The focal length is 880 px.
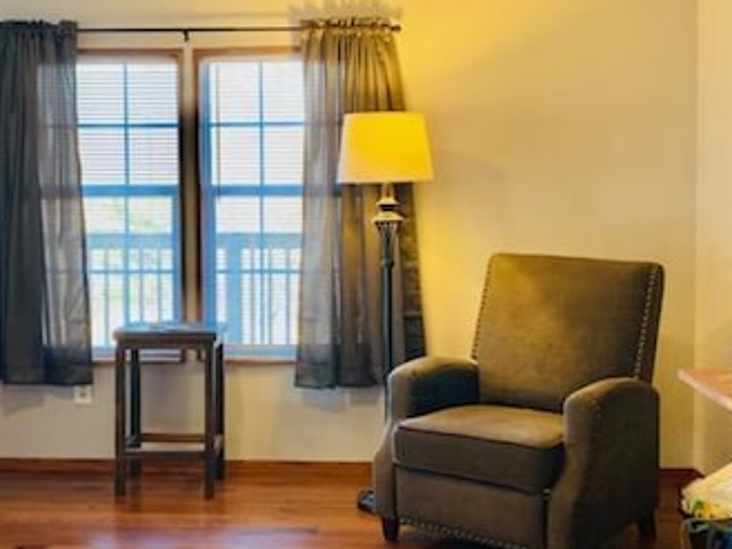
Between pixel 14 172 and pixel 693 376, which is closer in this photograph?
pixel 693 376

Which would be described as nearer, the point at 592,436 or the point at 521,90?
the point at 592,436

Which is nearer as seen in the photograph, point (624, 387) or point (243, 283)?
point (624, 387)

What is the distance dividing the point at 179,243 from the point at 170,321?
0.36 meters

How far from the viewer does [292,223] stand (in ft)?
13.3

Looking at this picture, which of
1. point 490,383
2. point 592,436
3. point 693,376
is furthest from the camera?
point 490,383

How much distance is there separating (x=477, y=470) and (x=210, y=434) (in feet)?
4.00

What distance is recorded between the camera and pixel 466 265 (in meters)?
4.07

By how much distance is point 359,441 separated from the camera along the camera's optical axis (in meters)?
4.12

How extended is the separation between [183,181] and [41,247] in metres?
0.71

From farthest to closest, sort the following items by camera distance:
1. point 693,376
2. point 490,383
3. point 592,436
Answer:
point 490,383
point 592,436
point 693,376

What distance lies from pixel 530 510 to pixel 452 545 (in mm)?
417

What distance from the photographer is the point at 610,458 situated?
3.08m

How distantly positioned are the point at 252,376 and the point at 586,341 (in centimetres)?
150

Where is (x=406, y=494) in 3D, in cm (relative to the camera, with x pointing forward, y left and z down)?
(324, -13, 78)

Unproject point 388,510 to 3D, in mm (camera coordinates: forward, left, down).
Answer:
(3298, -72, 854)

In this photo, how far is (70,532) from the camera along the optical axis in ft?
10.9

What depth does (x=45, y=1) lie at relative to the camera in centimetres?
389

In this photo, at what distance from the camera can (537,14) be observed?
3964 mm

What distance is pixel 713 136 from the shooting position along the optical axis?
151 inches

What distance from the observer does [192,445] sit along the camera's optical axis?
3.97m

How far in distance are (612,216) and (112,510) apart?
8.19ft

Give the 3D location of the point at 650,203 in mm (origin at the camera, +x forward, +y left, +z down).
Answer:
(4051, -1245, -322)
